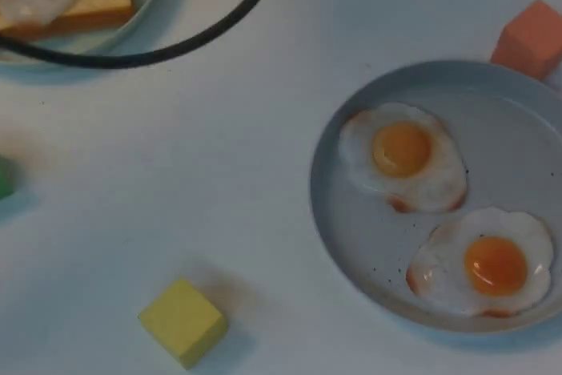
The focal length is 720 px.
Input: Does the yellow cube at pixel (183, 322) have a width above 90 mm? (yes/no)
Output: no
Input: Which way, right or left, should the yellow cube at pixel (183, 322) be shifted to be centred horizontally in the image?
Output: right
